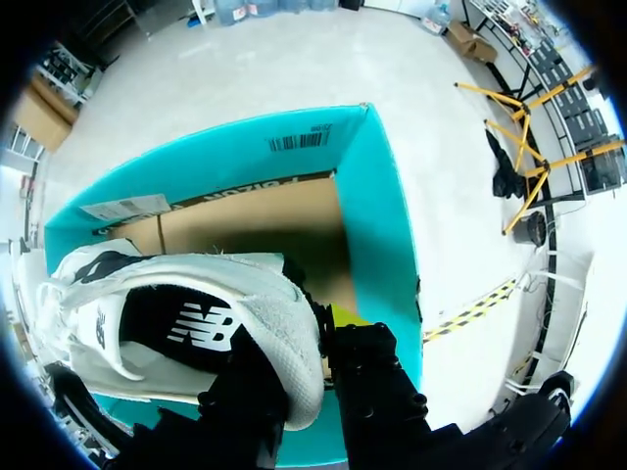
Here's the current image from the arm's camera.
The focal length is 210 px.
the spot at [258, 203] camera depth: 24.4cm.
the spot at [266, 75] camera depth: 29.1cm.
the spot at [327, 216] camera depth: 24.9cm.
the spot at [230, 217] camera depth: 24.2cm.
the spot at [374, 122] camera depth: 10.6cm.
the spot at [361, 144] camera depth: 13.5cm.
